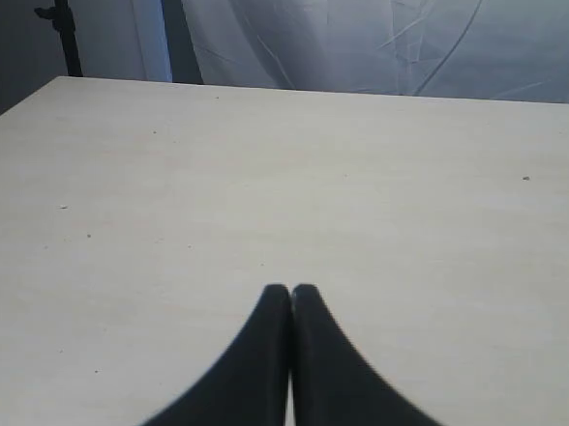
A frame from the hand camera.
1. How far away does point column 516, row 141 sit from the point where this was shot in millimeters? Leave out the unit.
555
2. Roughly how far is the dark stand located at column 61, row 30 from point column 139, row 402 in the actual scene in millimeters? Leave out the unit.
662
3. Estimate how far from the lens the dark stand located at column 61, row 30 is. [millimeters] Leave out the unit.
747
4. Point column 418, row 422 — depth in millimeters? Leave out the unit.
65
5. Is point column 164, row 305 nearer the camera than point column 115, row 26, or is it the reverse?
point column 164, row 305
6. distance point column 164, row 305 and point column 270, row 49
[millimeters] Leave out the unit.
624
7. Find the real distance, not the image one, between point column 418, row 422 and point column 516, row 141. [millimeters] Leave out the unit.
563
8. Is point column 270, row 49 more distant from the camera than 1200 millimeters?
no
